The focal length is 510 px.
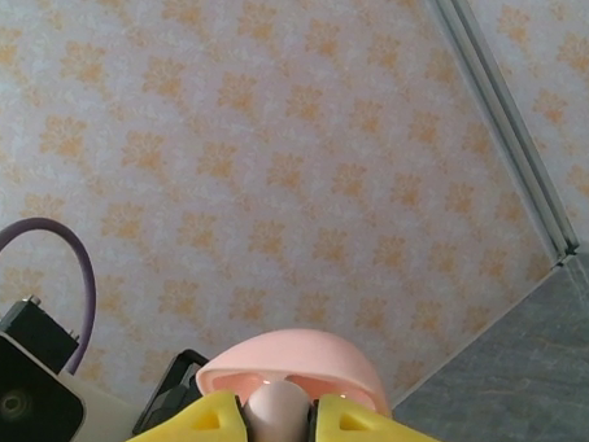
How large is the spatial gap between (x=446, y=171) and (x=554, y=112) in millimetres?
165

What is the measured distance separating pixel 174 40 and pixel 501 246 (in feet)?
1.902

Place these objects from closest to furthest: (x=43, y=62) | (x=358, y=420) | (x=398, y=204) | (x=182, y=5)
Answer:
(x=358, y=420) < (x=43, y=62) < (x=182, y=5) < (x=398, y=204)

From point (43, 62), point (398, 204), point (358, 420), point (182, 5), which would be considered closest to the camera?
point (358, 420)

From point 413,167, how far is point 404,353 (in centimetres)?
28.2

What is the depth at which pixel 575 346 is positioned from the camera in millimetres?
605

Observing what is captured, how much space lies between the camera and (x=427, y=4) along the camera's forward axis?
743mm

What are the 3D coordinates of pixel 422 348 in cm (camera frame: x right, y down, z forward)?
(19.8, 19.7, 78.3)

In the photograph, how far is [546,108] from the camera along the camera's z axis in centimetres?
72.3

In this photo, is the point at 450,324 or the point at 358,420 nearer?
the point at 358,420

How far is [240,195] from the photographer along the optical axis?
680mm

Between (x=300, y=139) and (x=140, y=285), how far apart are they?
28.9cm

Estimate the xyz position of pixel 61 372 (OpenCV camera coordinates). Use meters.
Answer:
(-0.072, 0.047, 0.154)

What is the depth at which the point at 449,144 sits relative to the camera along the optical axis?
30.37 inches

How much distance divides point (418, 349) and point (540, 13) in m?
0.494

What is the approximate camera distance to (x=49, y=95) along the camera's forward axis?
602 millimetres

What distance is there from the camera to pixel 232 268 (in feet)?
2.242

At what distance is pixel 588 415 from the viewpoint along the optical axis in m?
0.514

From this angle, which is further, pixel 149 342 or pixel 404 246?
pixel 404 246

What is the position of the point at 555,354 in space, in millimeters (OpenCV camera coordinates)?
(316, 162, 609)

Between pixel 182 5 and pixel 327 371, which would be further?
pixel 182 5

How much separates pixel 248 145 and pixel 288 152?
5.7 centimetres

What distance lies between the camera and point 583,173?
731mm
